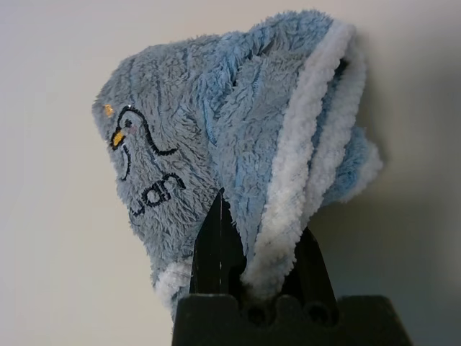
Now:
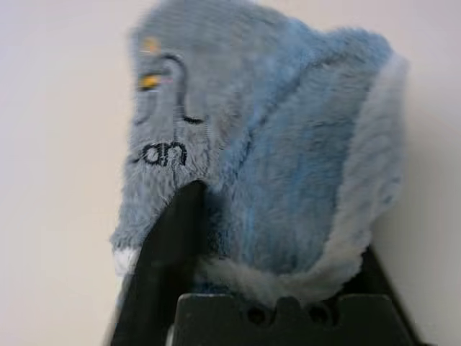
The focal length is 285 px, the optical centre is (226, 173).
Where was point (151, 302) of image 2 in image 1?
on the gripper
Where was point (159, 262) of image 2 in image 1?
on the gripper
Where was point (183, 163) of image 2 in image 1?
moved
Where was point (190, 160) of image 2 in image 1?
moved
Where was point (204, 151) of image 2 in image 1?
moved
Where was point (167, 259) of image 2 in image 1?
on the gripper
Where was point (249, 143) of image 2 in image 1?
moved
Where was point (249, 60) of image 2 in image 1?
moved
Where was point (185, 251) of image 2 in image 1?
on the gripper
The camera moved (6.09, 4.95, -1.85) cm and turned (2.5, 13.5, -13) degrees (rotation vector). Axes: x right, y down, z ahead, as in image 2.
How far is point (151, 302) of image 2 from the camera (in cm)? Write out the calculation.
Same point in image 1: it moves with the camera, so can't triangulate
Estimated depth ≈ 6.9 cm
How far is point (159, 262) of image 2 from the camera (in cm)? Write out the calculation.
Same point in image 1: it moves with the camera, so can't triangulate
Estimated depth ≈ 7.7 cm
